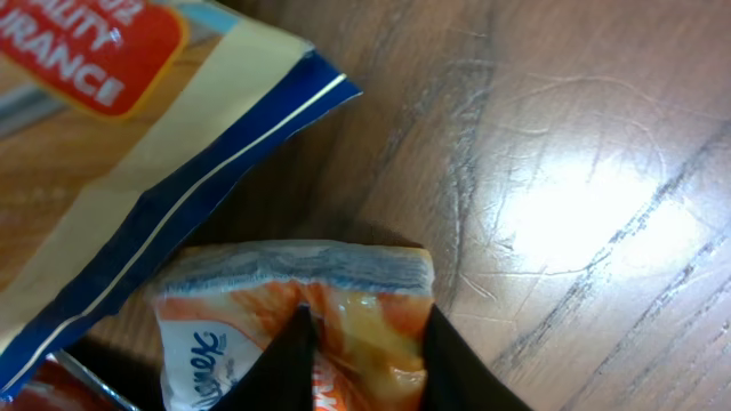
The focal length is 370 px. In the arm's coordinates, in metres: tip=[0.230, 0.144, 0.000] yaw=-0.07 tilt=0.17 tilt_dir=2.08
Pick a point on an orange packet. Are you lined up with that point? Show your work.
Orange packet: pixel (366, 284)
Spot straight below the gripper: (361, 339)
Gap right in the picture: about 0.002 m
Gap up in the picture: about 0.021 m
Picture right, in the arm's axes = (cos(yaw), sin(yaw)) = (cos(-0.07), sin(-0.07)) = (0.998, -0.070)
Picture up, in the arm's axes = (-sin(yaw), cos(yaw)) = (0.070, 0.998)
Move = gap right * picture right + gap up * picture up = 0.002 * (0.998, -0.070) + 0.021 * (0.070, 0.998) = (0.003, 0.021) m
Goal = tip + move = (0.230, 0.144) + (0.003, 0.021) = (0.233, 0.165) m
Length of the move = sqrt(0.003^2 + 0.021^2) = 0.021 m
Lined up (within 0.02 m)? 0.021 >= 0.02, so no
